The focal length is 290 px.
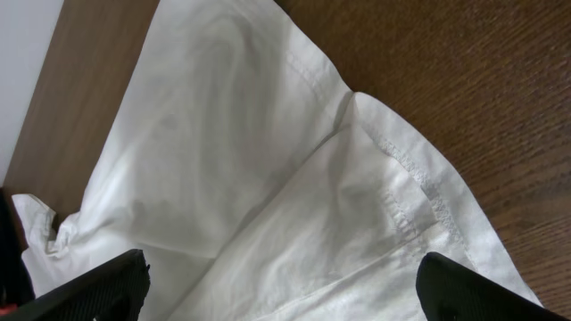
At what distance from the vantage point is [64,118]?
0.370m

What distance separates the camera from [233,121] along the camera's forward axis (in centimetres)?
21.7

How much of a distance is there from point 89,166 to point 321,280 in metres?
0.312

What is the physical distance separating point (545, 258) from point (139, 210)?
1.029ft

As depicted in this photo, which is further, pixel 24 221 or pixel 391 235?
pixel 24 221

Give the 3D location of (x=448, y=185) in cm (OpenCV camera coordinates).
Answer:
(8.4, 1.3, 14.6)

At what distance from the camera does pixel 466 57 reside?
0.137 metres

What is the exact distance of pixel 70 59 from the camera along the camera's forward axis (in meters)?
0.344

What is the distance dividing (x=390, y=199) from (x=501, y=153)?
56 mm

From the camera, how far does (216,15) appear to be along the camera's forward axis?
215 mm

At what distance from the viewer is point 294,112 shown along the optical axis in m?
0.188

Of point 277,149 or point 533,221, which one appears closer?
point 533,221

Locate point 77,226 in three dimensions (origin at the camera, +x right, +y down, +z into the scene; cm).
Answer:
(-26.6, 8.6, 37.1)

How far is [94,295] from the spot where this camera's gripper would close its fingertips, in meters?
0.052

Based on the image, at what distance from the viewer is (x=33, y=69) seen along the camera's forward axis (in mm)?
393

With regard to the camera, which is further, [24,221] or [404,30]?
[24,221]

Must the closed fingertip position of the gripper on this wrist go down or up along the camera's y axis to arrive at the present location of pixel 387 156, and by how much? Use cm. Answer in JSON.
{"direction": "up", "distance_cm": 3.7}

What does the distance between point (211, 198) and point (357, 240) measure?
122 mm

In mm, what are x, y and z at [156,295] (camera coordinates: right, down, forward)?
(-130, 140, 296)

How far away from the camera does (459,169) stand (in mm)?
143

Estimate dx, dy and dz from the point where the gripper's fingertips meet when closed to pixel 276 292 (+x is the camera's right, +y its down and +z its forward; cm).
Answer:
(-0.5, 6.2, 11.6)

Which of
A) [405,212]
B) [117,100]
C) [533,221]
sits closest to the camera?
[533,221]

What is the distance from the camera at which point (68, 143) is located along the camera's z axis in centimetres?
37.3

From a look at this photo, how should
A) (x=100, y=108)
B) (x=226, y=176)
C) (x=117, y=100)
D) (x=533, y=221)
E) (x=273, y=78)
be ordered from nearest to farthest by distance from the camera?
1. (x=533, y=221)
2. (x=273, y=78)
3. (x=226, y=176)
4. (x=117, y=100)
5. (x=100, y=108)

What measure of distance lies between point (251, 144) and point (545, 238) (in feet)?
0.555

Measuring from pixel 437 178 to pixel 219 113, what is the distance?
0.509 feet

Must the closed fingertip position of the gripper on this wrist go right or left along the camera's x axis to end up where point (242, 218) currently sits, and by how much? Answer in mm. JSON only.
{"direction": "left", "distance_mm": 31}
